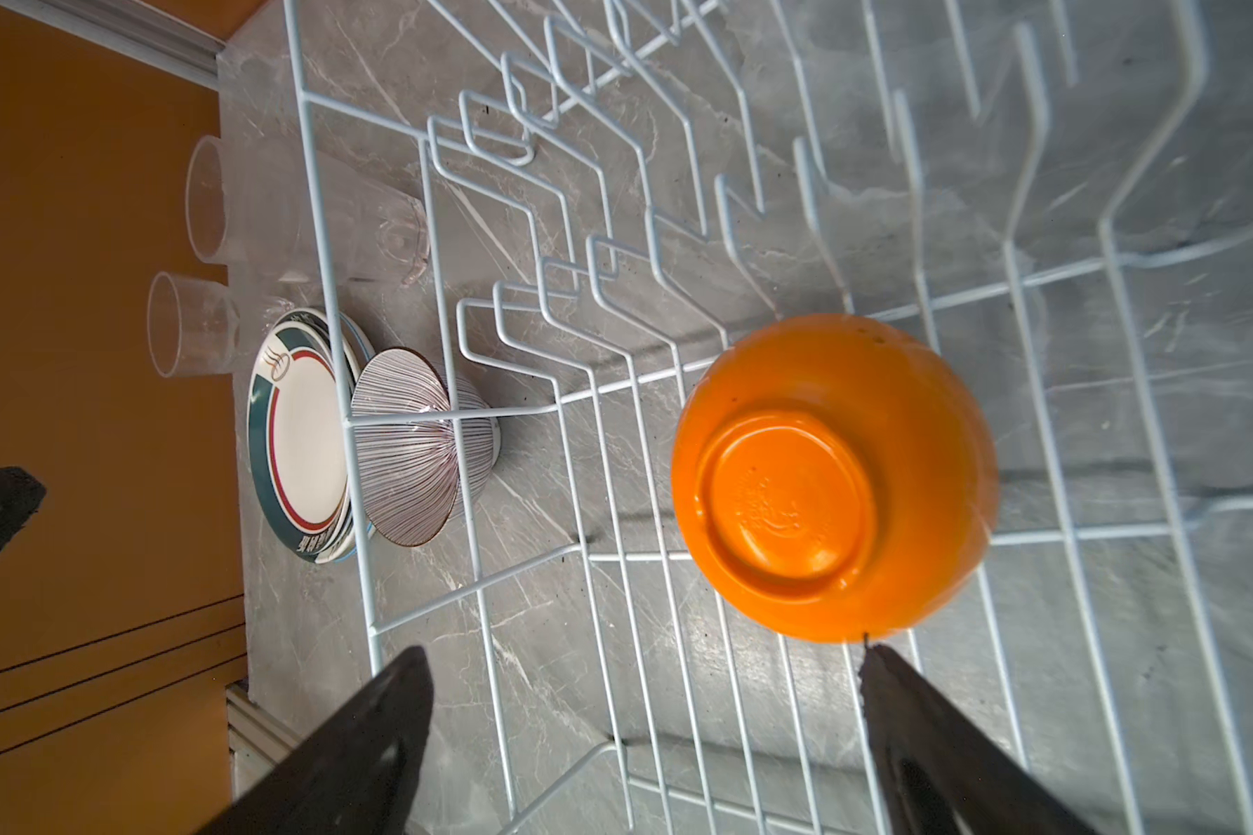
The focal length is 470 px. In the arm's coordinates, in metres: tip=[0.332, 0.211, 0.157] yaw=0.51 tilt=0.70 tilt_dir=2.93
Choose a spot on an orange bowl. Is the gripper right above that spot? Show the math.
Orange bowl: at (790, 495)
Where the gripper would land: (746, 569)
Error right in the image ~ 0.013 m
Error up in the image ~ 0.023 m
Image right, in the arm's axes = (cos(yaw), sin(yaw)) = (cos(0.51), sin(0.51)) = (0.873, 0.488)
Image up, in the arm's axes = (-sin(yaw), cos(yaw)) = (-0.488, 0.873)
Move = error right * image right + error up * image up = 0.013 * (0.873, 0.488) + 0.023 * (-0.488, 0.873) = (0.000, 0.026) m
Goal = tip + move = (0.332, 0.211) + (0.000, 0.026) = (0.332, 0.237) m
Length of the move = sqrt(0.000**2 + 0.026**2) = 0.026 m
Lined up (within 0.02 m)? 0.026 >= 0.02, so no
